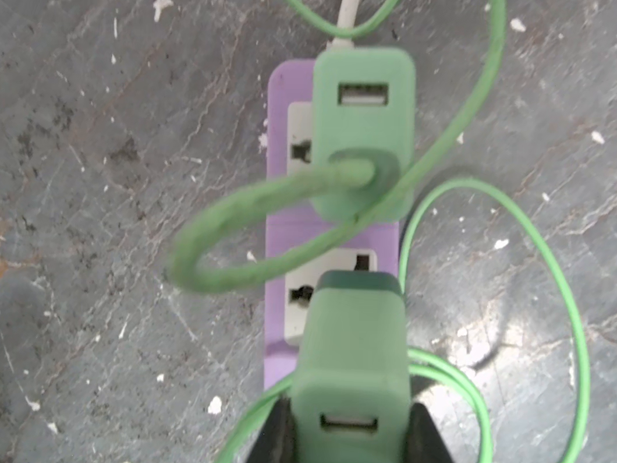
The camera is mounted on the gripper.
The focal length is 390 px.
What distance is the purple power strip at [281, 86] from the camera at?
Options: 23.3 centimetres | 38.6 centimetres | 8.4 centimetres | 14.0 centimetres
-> 14.0 centimetres
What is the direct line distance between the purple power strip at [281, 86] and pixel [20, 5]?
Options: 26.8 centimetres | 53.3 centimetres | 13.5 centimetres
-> 13.5 centimetres
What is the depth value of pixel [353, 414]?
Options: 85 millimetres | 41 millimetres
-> 85 millimetres
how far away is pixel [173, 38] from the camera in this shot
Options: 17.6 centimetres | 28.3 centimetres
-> 17.6 centimetres
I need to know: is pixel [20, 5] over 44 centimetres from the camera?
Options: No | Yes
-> No
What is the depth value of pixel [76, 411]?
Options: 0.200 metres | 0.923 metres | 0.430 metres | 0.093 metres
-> 0.200 metres
